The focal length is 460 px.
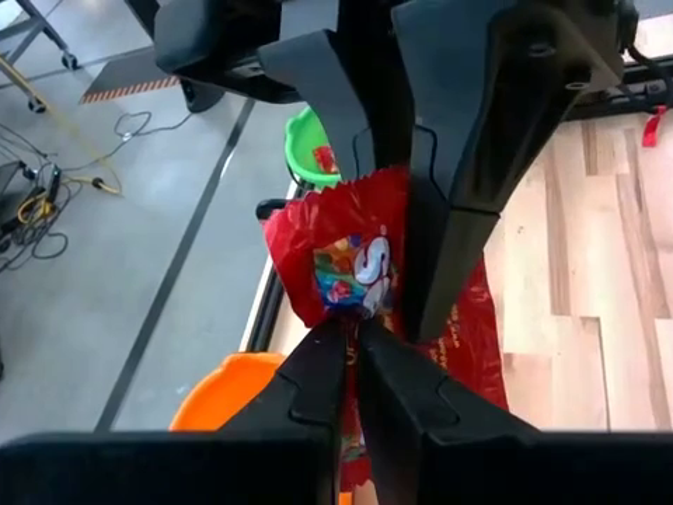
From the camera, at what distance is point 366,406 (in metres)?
0.090

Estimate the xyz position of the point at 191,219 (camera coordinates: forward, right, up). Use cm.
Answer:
(213.6, -69.6, 15.7)

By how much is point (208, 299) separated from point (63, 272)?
986 mm

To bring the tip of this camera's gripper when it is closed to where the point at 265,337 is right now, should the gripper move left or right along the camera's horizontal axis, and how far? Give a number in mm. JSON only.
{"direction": "left", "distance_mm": 93}

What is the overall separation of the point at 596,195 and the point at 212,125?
91.02 inches

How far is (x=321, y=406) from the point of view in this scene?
0.064 meters

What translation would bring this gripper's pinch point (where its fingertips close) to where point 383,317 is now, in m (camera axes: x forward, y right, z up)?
(0.000, 0.008, 0.005)

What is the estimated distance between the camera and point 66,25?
443.7cm

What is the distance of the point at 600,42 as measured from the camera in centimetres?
9.6

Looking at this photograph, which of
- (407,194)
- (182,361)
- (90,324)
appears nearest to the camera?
(407,194)

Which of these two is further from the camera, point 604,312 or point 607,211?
point 607,211

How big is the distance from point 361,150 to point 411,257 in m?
0.031

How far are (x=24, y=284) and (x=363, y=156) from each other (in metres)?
2.749

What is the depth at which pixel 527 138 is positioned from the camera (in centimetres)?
11.5

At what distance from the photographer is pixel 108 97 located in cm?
319.5

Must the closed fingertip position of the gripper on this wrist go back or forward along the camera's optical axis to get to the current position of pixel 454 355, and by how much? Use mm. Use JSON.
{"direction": "forward", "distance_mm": 18}

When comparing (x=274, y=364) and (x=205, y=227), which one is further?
(x=205, y=227)

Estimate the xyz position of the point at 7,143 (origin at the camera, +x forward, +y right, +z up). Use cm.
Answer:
(318.0, -242.5, 80.1)

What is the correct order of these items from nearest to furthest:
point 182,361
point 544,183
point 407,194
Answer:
point 407,194 < point 544,183 < point 182,361

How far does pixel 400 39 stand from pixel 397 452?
0.079m

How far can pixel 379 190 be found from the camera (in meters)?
0.103

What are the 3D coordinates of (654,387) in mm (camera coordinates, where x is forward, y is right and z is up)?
(416, 281, -120)

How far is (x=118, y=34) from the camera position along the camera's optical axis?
3754 mm

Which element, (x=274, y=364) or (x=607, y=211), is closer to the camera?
(x=274, y=364)

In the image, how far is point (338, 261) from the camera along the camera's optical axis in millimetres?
100

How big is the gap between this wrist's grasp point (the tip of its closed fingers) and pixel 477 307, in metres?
0.044
